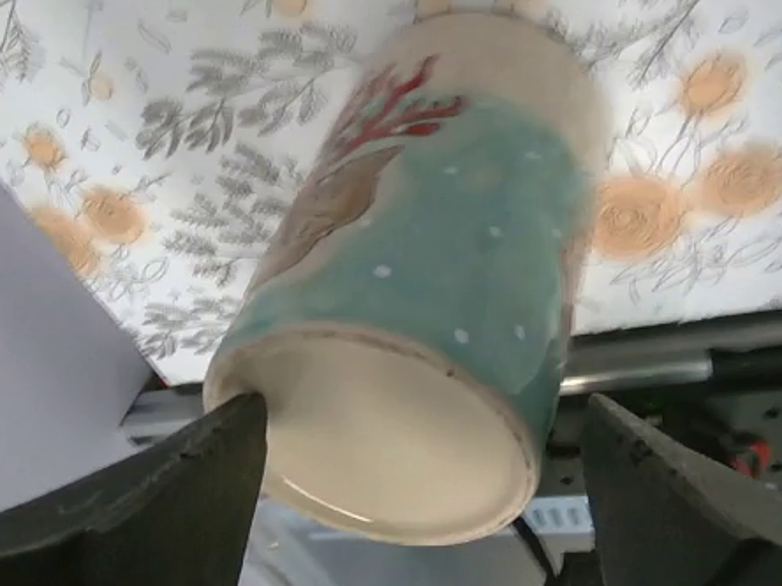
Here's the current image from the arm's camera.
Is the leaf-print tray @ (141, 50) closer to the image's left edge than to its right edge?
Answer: yes
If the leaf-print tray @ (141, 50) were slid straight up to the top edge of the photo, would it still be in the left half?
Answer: yes
